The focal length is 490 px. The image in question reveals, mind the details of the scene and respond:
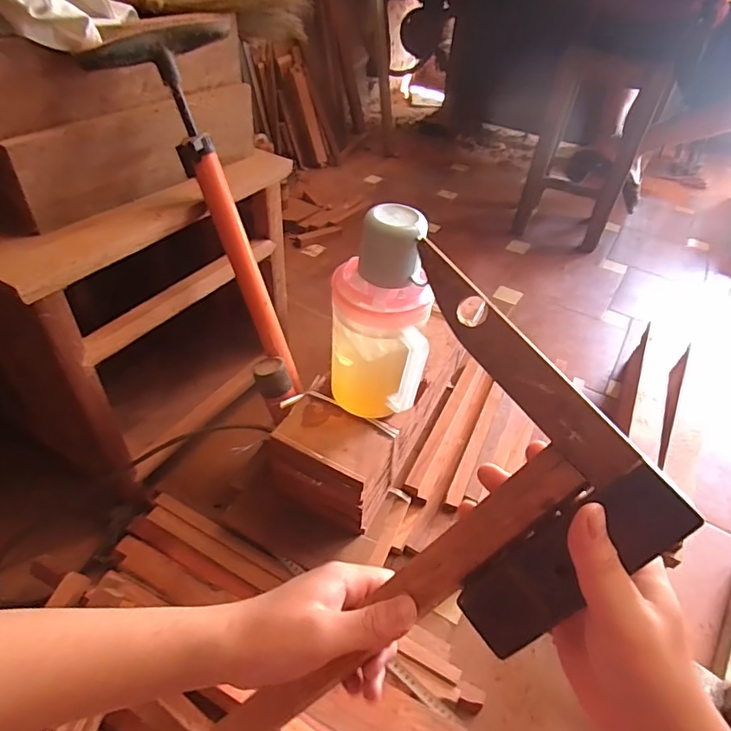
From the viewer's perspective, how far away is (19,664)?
0.856 feet

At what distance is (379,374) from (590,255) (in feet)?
4.14

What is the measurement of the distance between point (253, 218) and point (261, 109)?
102.7cm

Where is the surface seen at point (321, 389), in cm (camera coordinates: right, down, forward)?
(-7.1, 3.9, 80.1)

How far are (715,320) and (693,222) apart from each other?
695mm

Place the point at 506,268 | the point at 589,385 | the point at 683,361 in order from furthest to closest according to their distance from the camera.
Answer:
the point at 506,268, the point at 589,385, the point at 683,361

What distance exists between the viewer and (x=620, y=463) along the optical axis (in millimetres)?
254

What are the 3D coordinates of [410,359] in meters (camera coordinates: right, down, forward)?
(0.057, -0.007, 0.624)

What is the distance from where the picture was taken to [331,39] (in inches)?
84.33

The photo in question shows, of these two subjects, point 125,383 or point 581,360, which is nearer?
point 125,383

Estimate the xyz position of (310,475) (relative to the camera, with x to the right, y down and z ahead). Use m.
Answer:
(-0.081, 0.163, 0.729)

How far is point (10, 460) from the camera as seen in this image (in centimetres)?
87.8

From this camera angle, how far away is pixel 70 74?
0.56m

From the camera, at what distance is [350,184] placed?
6.523 feet

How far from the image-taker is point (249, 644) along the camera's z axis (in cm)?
29.4

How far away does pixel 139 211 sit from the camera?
65.0 cm

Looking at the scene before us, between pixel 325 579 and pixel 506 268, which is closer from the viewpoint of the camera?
pixel 325 579

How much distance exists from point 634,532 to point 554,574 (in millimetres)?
47

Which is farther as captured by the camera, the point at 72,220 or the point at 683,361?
the point at 683,361

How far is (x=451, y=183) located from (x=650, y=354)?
4.158ft

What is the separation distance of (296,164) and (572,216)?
107.9 centimetres

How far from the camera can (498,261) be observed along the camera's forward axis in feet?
5.13

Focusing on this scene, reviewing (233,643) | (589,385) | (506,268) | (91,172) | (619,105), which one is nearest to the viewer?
(233,643)
